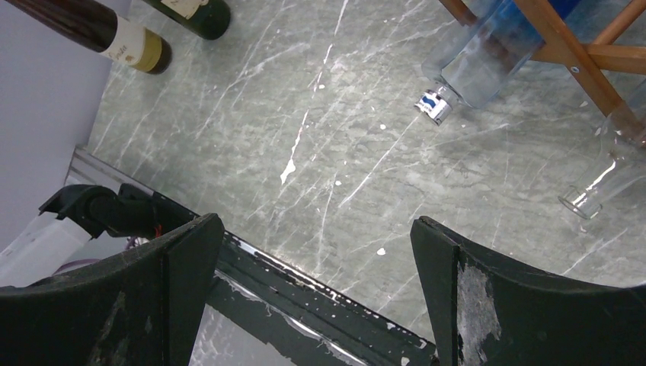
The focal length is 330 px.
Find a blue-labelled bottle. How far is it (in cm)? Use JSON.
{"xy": [469, 68], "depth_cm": 30.3}
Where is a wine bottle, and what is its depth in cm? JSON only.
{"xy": [81, 19], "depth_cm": 48.4}
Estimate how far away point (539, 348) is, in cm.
6.2
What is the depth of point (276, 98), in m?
0.505
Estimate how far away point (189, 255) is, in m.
0.115
